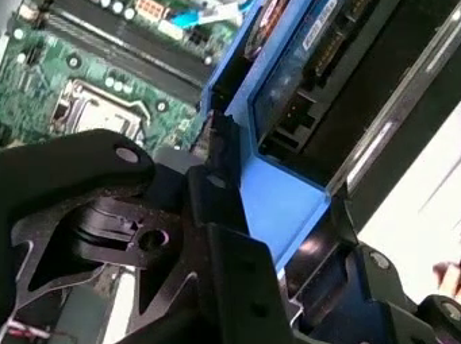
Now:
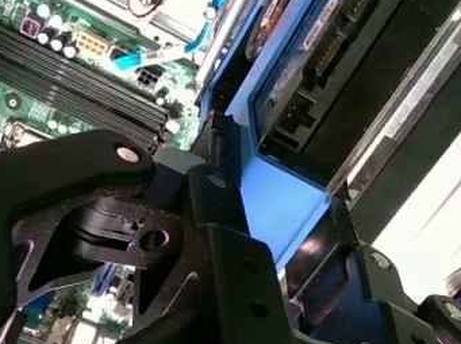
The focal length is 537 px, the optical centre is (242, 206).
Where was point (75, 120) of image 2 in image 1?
[129, 79]
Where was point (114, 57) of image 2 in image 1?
[169, 18]
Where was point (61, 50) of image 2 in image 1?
[121, 12]
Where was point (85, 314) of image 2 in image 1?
hidden
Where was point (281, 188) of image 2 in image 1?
moved
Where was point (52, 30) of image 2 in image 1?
out of view
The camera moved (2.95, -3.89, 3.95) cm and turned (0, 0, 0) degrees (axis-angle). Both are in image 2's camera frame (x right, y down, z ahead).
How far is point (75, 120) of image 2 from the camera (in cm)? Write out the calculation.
Match in image 1: (129, 79)
Lens distortion: small
Without the rotation = (129, 79) rotated by (0, 0, 0) degrees = (129, 79)
Parallax in x = 129 - 75 = 54 px
Pixels from centre = 129 - 242 = -113 px
Depth = (focal length · move right - pixels from centre · move ahead) / parallax = (537 · 2.95 - (-113) · 3.95) / 54 = (1584.15 - (-446.35)) / 54 = 2030.5 / 54 = 37.6 cm
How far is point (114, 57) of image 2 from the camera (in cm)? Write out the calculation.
Match in image 1: (169, 18)
Lens distortion: small
Without the rotation = (169, 18) rotated by (0, 0, 0) degrees = (169, 18)
Parallax in x = 169 - 114 = 55 px
Pixels from centre = 169 - 242 = -73 px
Depth = (focal length · move right - pixels from centre · move ahead) / parallax = (537 · 2.95 - (-73) · 3.95) / 55 = (1584.15 - (-288.35)) / 55 = 1872.5 / 55 = 34.0 cm
